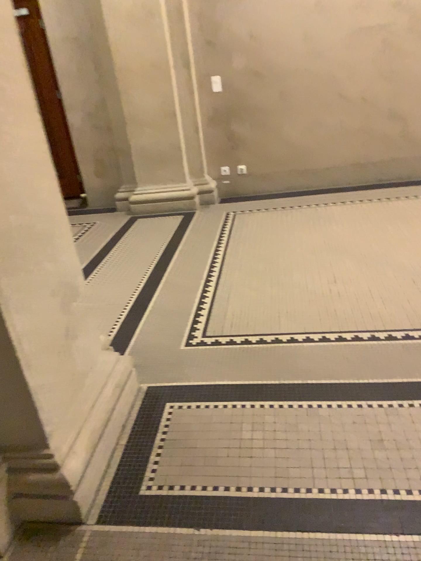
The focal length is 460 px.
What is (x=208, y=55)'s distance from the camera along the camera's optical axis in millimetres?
4570

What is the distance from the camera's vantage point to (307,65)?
4.53 meters

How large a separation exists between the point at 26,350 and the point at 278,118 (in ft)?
13.1

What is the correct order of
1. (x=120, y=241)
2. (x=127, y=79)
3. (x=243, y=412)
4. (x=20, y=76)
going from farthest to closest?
(x=127, y=79) → (x=120, y=241) → (x=243, y=412) → (x=20, y=76)

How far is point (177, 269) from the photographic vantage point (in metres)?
3.39

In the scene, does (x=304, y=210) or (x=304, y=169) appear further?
(x=304, y=169)

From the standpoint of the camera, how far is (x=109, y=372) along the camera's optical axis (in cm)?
199

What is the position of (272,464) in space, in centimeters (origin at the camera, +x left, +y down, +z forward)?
(-22, 68, 166)

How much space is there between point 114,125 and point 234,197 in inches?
57.5

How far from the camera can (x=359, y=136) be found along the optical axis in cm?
473

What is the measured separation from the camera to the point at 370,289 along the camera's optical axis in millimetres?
2760

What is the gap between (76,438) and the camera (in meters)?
1.64

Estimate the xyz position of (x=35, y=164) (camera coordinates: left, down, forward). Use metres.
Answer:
(0.59, -0.37, 1.58)

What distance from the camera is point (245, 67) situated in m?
4.60

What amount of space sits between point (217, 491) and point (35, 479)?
61cm

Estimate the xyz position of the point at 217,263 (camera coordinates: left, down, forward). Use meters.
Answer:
(-0.06, -0.08, 3.41)

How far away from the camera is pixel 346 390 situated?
6.49 feet

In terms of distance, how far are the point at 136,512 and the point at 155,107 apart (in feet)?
12.7

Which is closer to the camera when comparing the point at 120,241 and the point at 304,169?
the point at 120,241

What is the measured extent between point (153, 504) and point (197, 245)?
244 centimetres

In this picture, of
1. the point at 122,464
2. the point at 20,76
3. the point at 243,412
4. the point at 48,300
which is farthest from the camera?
the point at 243,412

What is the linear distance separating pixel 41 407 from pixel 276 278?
6.14 feet
